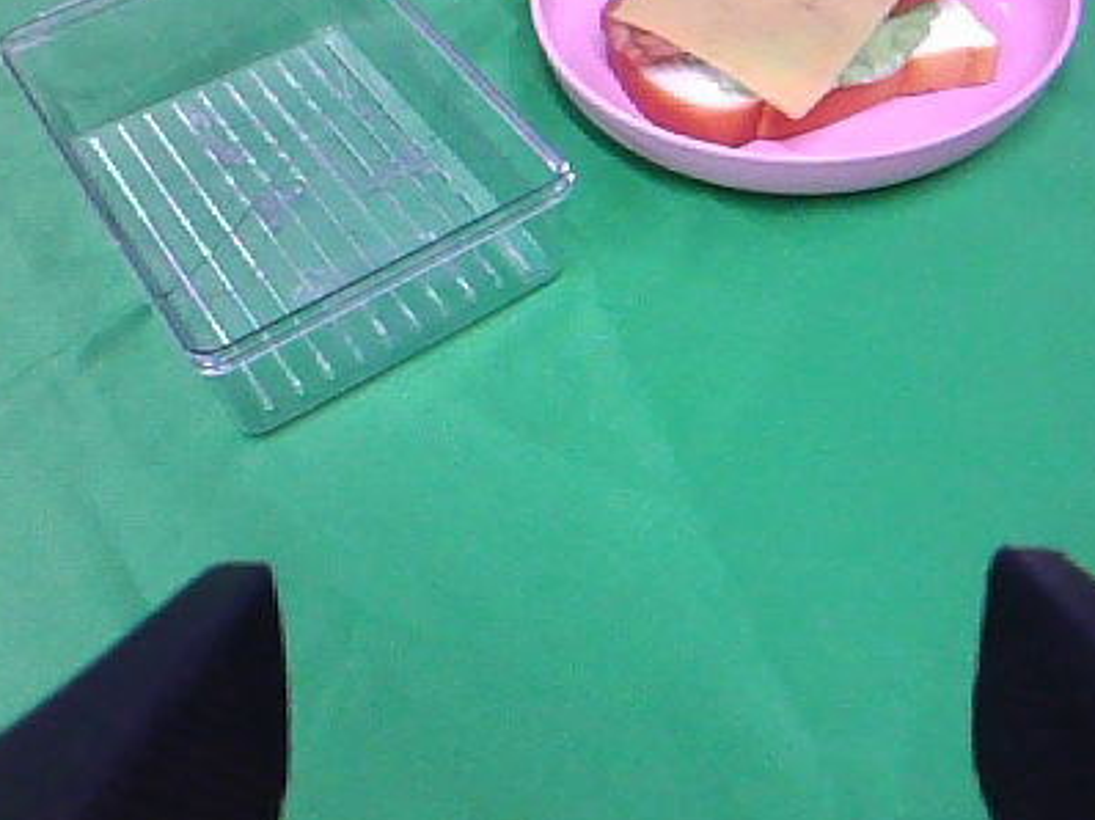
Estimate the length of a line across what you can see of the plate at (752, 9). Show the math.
Real span ≈ 20.7 cm
Endpoints: (532, 9), (1079, 9)
Apparent span = 1079 − 532 = 547 px
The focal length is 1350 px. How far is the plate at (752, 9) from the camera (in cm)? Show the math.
Distance from the camera = focal length × real span ÷ apparent span = 1350 × 20.7 ÷ 547 = 51.1 cm
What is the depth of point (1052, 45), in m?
0.505
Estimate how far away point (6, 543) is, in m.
0.413
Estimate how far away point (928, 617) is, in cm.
38.7
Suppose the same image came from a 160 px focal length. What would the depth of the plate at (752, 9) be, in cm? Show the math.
Distance from the camera = focal length × real span ÷ apparent span = 160 × 20.7 ÷ 547 = 6.1 cm
